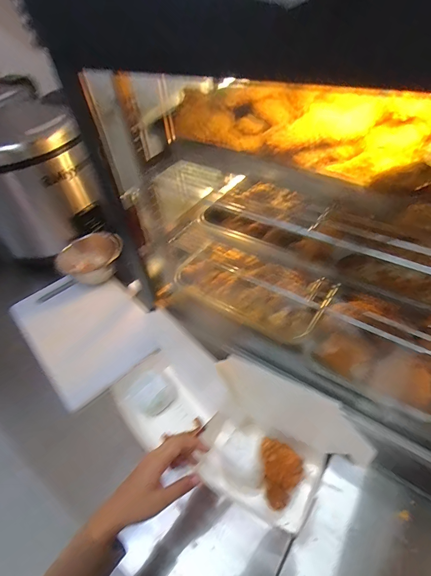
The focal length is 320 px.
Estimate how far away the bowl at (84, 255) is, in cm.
89.3
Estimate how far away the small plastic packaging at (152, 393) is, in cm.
63.1
